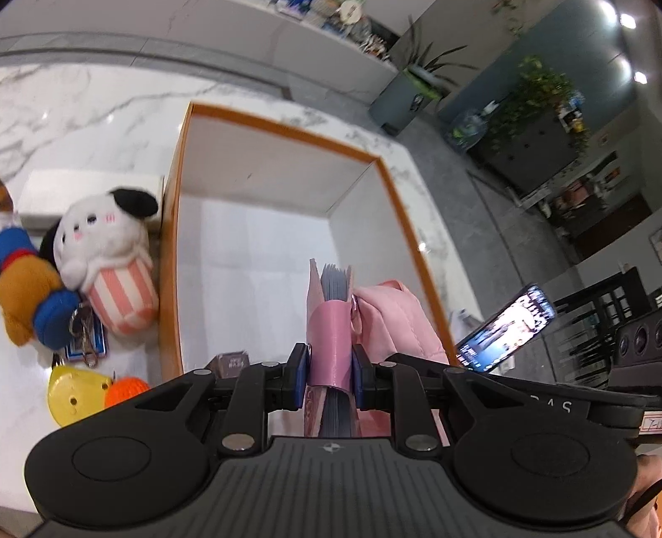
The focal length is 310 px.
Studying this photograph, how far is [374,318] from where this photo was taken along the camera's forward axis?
0.548ft

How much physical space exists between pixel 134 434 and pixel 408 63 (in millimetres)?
2149

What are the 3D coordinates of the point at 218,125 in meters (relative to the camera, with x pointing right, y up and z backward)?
(-0.100, 0.129, -0.242)

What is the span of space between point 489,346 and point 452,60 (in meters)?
2.181

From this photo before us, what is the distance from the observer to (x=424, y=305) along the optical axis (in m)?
0.275

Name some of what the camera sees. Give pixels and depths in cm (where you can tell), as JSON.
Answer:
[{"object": "open orange-rimmed box", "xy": [179, 231]}, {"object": "lit phone", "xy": [506, 328], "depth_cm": 35.4}, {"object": "pink strap", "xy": [330, 344], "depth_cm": 13.0}, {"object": "yellow disc", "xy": [75, 399]}, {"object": "orange ball", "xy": [127, 388], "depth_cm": 16.4}, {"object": "white plush dog", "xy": [106, 248], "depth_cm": 17.0}]

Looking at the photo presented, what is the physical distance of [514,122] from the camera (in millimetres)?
2162

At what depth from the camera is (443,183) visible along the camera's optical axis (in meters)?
1.887

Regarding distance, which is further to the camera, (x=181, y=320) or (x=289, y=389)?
(x=181, y=320)

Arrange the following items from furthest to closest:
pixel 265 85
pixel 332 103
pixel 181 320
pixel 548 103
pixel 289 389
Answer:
pixel 548 103, pixel 332 103, pixel 265 85, pixel 181 320, pixel 289 389

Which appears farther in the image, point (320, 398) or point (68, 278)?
point (68, 278)

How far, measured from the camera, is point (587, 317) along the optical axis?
7.545ft

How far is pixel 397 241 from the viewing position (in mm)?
311

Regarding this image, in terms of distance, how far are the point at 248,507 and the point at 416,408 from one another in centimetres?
4.9

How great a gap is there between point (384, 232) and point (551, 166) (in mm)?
3459

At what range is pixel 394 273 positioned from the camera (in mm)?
311

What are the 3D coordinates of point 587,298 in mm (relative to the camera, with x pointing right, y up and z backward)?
(2307, -260, -2064)

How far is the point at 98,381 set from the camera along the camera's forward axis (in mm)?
169
